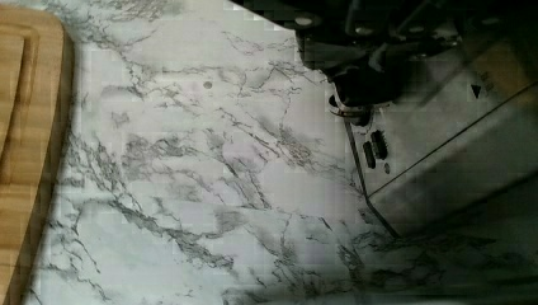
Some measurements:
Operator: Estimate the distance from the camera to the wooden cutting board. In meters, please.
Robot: about 0.261m
